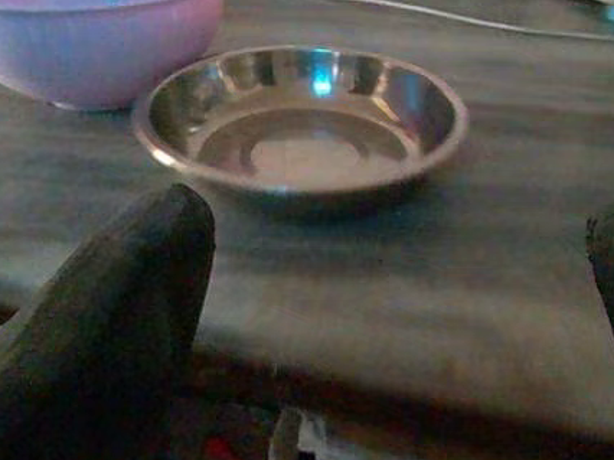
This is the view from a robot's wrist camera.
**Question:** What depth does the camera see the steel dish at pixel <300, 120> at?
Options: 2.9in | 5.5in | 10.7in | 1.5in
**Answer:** 10.7in

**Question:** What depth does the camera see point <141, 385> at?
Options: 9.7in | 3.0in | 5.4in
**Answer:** 3.0in

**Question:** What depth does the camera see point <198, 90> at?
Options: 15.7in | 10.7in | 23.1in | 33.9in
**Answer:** 10.7in

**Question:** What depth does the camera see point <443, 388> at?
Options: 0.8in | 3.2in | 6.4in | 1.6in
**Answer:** 6.4in

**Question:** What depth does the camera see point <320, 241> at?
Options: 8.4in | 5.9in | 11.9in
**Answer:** 8.4in

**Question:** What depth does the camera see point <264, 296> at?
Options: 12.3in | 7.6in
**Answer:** 7.6in

